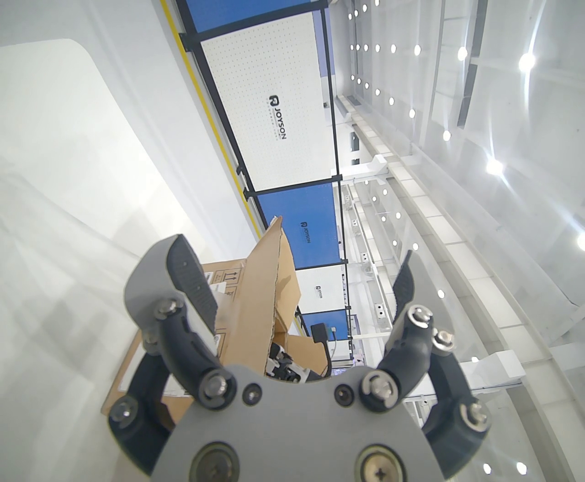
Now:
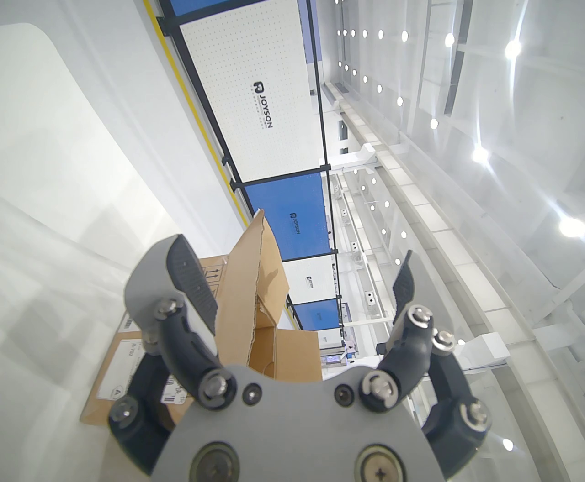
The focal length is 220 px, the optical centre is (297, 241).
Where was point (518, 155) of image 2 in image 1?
[533, 167]
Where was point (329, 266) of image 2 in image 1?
[338, 276]
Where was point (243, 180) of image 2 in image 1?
[256, 189]
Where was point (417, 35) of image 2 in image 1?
[429, 49]
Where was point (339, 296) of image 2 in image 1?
[348, 307]
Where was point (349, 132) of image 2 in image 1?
[361, 143]
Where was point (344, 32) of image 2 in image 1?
[357, 46]
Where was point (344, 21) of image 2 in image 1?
[357, 36]
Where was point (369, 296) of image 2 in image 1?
[379, 309]
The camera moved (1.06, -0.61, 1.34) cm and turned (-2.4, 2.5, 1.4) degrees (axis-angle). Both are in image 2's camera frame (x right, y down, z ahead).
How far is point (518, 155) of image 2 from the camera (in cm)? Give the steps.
In image 1: (533, 167)
Lens distortion: too large to triangulate
Estimated depth: about 343.6 cm
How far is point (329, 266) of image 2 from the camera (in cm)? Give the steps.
In image 1: (338, 276)
Lens distortion: small
Corrected for the turn = (338, 276) rotated by (2.4, -2.5, -1.4) degrees = (329, 266)
Parallax in x = 329 - 329 = 0 px, too small to triangulate
Estimated depth: about 370.8 cm
